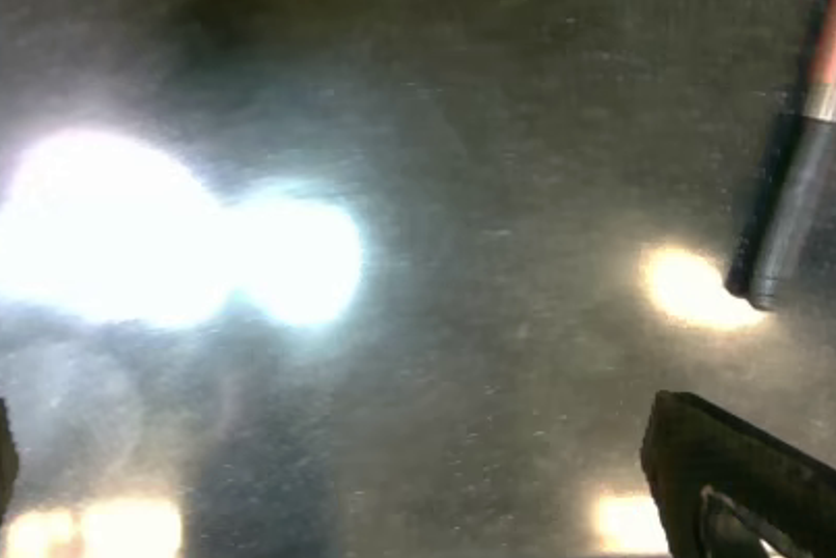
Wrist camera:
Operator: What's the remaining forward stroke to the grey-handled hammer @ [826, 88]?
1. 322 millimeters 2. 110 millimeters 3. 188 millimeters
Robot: 3
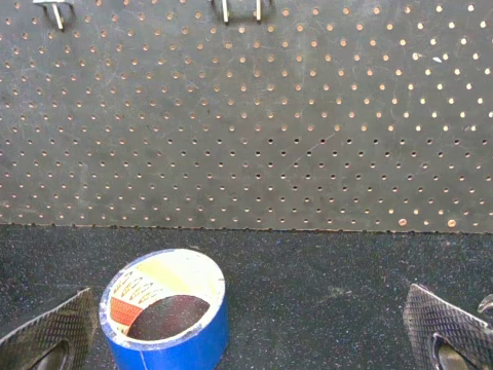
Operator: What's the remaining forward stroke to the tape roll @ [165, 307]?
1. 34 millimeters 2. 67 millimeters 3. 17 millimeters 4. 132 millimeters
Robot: 4
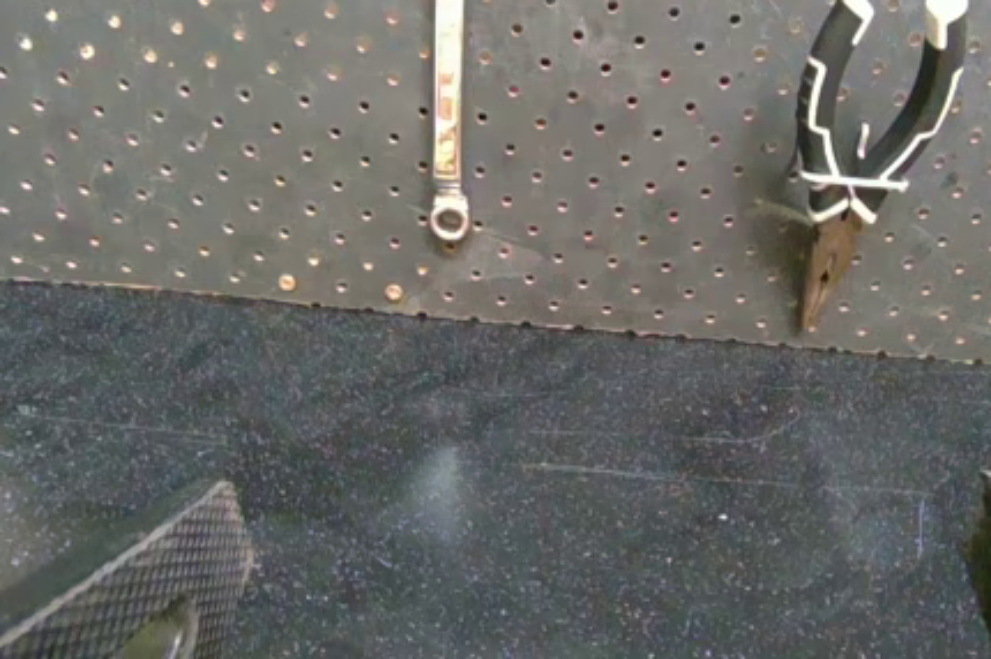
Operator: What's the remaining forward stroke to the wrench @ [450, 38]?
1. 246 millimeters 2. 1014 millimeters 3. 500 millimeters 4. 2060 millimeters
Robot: 1
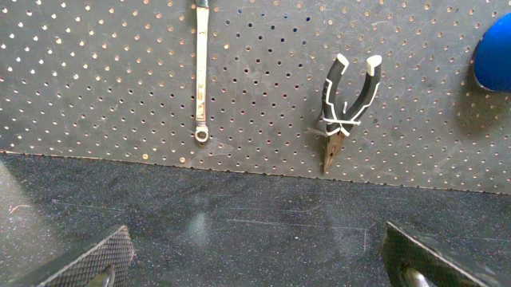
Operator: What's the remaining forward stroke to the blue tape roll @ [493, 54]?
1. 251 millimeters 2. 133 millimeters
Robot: 1
